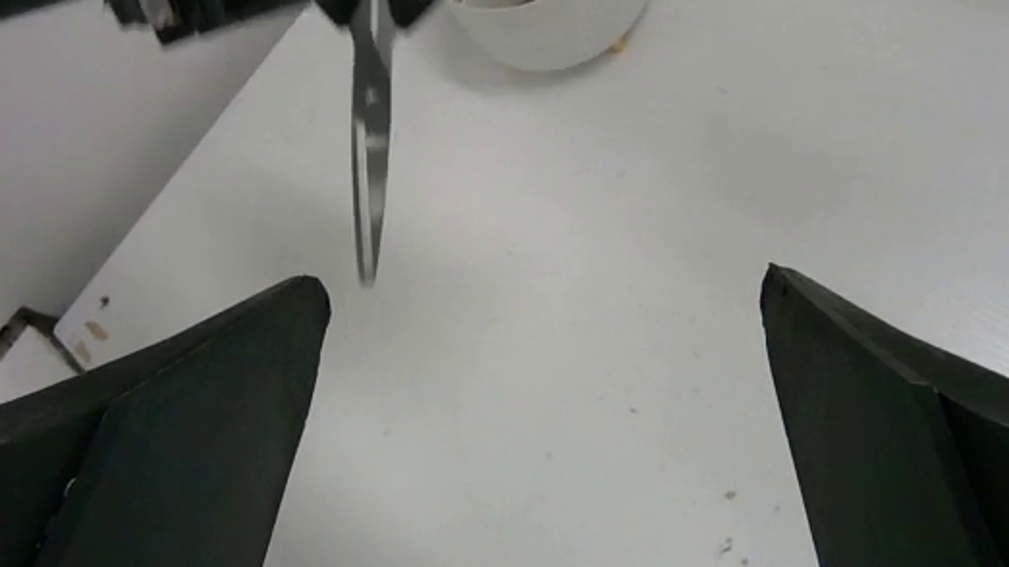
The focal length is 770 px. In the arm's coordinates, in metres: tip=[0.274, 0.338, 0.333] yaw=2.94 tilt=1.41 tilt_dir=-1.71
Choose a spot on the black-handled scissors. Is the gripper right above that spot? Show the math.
Black-handled scissors: pixel (386, 2)
Where the gripper would land: (755, 500)
Offset right in the picture ≈ -0.079 m
Offset up in the picture ≈ 0.139 m
Picture right, in the arm's axes = (cos(yaw), sin(yaw)) = (cos(2.94), sin(2.94)) = (-0.980, 0.200)
Picture up, in the arm's axes = (-sin(yaw), cos(yaw)) = (-0.200, -0.980)
Move = offset right × picture right + offset up × picture up = -0.079 × (-0.980, 0.200) + 0.139 × (-0.200, -0.980) = (0.050, -0.152) m
Target = tip + move = (0.274, 0.338) + (0.050, -0.152) = (0.324, 0.186) m
Distance to move = √(0.050² + (-0.152)²) = 0.160 m
Lined up (within 0.02 m)? 0.160 ≥ 0.02, so no
